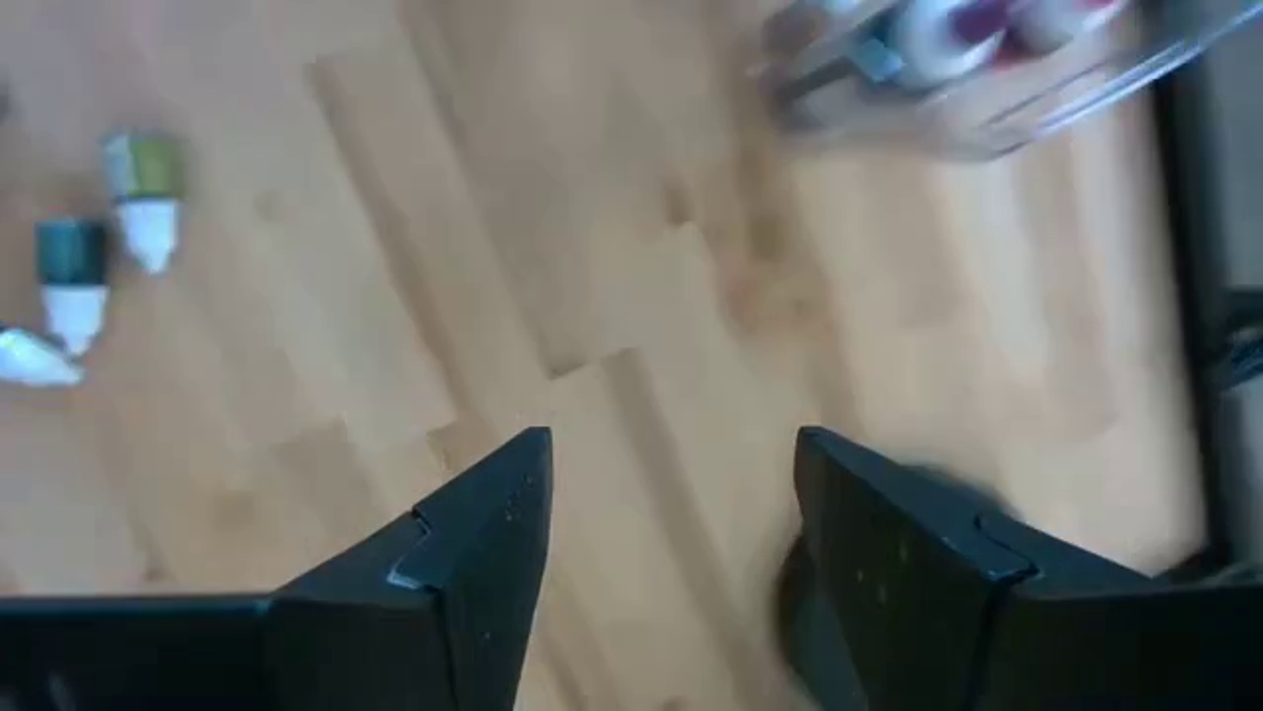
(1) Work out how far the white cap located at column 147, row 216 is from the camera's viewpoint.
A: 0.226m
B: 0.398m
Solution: A: 0.226m
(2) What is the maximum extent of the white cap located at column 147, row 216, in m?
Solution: 0.026m
